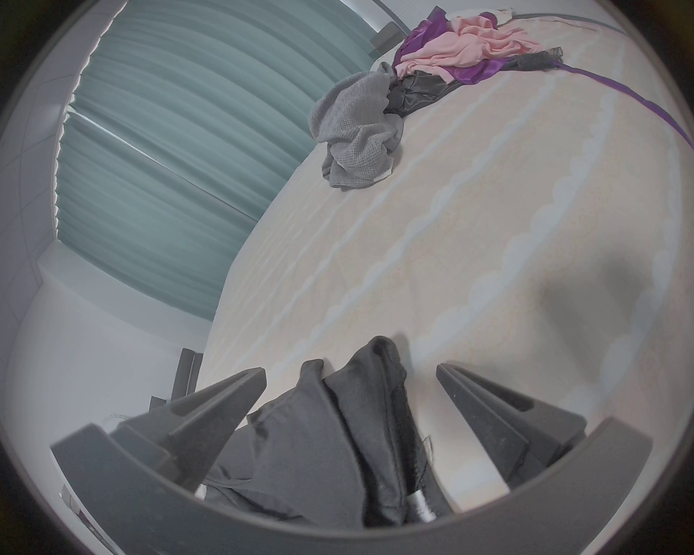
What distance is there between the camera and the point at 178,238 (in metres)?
1.41

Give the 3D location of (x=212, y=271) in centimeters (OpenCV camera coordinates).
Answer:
(-144.4, -6.3, 175.7)

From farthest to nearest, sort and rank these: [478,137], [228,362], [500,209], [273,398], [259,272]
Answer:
[259,272]
[228,362]
[273,398]
[478,137]
[500,209]

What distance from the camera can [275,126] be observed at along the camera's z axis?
3.423 ft

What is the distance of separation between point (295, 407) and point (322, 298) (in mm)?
114

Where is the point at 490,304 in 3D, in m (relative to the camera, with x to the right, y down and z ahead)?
(0.079, 0.015, 0.087)

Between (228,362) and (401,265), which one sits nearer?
(401,265)

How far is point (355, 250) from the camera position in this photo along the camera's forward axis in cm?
19.6

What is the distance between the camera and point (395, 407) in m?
0.10

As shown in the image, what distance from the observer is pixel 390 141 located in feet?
0.75

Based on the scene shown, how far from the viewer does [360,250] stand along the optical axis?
0.623 ft

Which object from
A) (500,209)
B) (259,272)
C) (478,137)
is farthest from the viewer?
(259,272)

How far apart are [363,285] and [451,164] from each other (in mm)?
142

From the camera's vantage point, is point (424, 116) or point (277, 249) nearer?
point (424, 116)

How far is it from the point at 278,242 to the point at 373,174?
318mm

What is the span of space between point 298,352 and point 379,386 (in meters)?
0.12

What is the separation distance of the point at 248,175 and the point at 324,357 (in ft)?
5.08

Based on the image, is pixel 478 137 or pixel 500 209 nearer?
pixel 500 209

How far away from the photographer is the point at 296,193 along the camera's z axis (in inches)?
23.53

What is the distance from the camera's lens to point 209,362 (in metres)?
0.59

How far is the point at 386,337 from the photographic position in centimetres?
12.7

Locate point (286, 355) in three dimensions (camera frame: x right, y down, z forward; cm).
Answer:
(-7.1, 9.3, 20.6)

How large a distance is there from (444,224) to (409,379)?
0.11 metres
